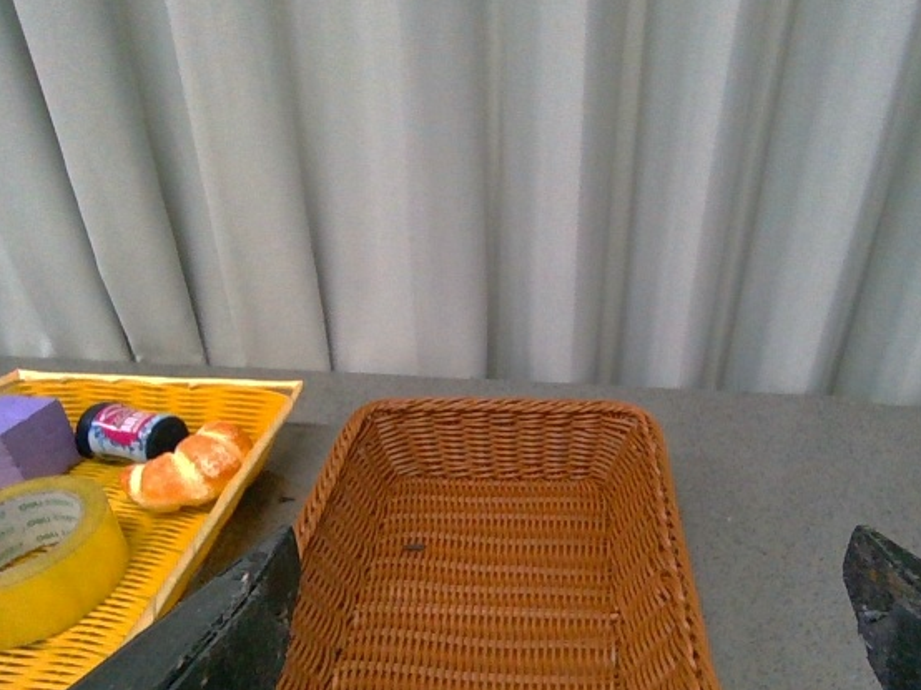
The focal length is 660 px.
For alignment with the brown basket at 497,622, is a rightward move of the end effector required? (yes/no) no
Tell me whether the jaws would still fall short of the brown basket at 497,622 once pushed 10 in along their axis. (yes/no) no
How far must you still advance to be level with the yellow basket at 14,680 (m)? 0.174 m
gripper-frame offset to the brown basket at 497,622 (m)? 0.013 m left, then 0.266 m down, then 0.214 m forward
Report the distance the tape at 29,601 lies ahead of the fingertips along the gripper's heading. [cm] 20.5 cm
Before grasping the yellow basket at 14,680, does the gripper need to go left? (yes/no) yes
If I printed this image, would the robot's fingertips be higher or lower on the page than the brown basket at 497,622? higher
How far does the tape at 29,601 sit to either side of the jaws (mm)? 297 mm left
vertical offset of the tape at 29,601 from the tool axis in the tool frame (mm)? 239 mm down
